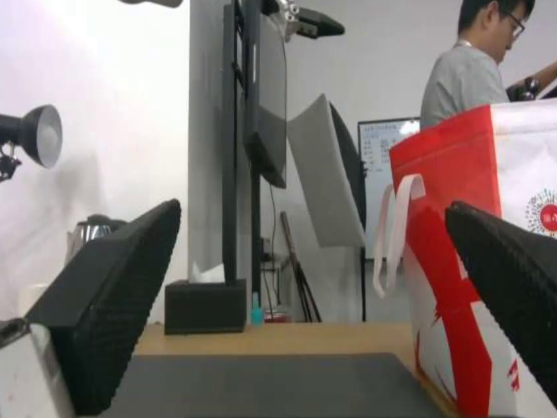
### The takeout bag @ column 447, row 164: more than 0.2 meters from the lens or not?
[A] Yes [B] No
A

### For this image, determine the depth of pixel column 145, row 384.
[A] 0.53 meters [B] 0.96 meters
A

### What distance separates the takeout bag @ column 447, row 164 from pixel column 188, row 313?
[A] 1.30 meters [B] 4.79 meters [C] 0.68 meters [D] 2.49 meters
C

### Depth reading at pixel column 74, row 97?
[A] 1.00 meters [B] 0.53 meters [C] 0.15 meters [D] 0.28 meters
A

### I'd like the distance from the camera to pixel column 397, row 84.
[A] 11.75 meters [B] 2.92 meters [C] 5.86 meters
B

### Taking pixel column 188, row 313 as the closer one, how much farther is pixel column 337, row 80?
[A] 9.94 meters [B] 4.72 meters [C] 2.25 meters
C

